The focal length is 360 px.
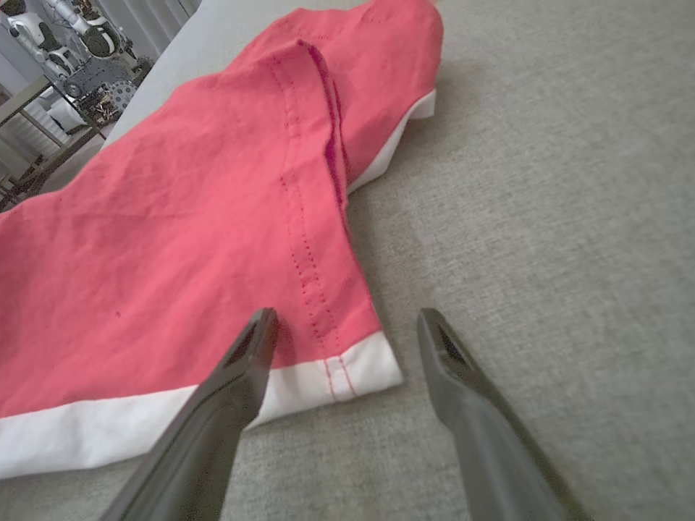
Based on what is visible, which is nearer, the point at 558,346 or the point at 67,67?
the point at 558,346

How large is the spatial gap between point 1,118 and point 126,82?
920 mm

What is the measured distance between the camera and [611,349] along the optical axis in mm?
85

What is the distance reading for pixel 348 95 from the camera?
156 mm

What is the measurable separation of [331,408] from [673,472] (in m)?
0.08

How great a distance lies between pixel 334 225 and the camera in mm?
121

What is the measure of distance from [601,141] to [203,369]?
15.6cm

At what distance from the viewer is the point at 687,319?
0.08m

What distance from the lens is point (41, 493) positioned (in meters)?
0.12

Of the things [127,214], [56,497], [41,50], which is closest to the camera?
[56,497]

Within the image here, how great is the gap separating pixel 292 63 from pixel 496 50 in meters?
0.11

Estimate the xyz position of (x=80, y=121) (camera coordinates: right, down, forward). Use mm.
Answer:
(-2146, -1123, 2876)

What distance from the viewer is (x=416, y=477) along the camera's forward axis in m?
0.08

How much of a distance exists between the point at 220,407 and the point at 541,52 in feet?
0.68

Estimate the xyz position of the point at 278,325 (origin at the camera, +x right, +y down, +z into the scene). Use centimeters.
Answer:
(-2.2, 2.1, 11.3)

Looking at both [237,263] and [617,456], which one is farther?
[237,263]

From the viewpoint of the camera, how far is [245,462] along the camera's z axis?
10.1 centimetres

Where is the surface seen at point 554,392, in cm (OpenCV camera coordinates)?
(5.0, 3.2, 8.4)

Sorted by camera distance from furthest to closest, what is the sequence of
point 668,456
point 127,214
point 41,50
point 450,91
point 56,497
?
1. point 41,50
2. point 450,91
3. point 127,214
4. point 56,497
5. point 668,456

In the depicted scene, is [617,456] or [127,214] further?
[127,214]

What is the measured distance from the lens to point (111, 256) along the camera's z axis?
15.2 centimetres

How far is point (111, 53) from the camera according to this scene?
2380 mm

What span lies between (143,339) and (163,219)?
53mm
